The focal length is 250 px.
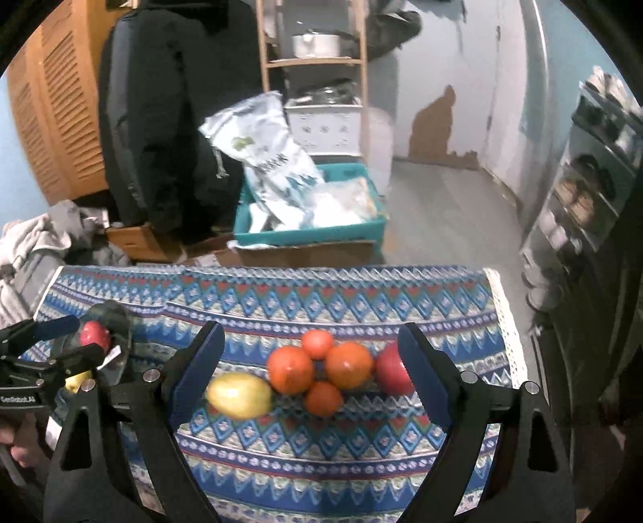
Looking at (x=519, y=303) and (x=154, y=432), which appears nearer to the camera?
(x=154, y=432)

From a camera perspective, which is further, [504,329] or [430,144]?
[430,144]

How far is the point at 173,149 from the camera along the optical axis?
515mm

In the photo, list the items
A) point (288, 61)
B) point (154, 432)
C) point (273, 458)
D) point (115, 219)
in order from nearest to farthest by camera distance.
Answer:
point (154, 432) < point (273, 458) < point (288, 61) < point (115, 219)

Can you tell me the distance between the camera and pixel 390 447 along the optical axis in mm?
238

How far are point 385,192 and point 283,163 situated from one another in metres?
0.76

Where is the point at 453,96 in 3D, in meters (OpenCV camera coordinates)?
(0.885, -1.020, 1.100)

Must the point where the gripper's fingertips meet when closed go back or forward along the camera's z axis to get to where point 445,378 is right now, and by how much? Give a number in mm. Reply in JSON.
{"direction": "back", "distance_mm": 61}

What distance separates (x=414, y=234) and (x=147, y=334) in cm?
103.8

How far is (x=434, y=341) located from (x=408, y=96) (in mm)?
1449

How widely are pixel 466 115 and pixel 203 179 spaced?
1.59 meters

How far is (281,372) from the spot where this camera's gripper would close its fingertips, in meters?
0.18

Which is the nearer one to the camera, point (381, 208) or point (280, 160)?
point (381, 208)

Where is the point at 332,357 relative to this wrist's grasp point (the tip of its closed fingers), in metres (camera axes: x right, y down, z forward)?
(0.025, 0.085, 0.166)

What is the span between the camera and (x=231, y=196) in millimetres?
665

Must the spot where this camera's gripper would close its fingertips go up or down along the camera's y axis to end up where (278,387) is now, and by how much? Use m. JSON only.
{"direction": "down", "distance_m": 0.120}

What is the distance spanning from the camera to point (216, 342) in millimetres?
101

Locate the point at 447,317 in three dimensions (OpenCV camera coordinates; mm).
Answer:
(221, 93, 352)

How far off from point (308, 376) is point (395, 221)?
962 millimetres

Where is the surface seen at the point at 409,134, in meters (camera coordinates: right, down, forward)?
(0.635, -0.813, 1.367)

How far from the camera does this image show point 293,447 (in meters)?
0.25

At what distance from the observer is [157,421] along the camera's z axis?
5.0cm

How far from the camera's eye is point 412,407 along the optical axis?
0.898 ft

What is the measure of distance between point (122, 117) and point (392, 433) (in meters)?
0.87

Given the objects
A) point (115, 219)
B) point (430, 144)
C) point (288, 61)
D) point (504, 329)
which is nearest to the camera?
point (504, 329)

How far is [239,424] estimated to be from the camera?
272 mm

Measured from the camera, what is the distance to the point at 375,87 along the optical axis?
809mm
